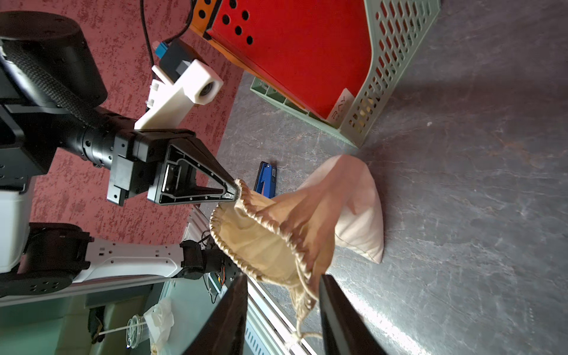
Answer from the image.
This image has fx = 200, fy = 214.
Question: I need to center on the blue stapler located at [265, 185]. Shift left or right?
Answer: left

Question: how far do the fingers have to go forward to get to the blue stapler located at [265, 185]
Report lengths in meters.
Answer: 0.394m

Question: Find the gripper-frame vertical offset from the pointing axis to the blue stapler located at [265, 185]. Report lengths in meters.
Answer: down by 0.173m

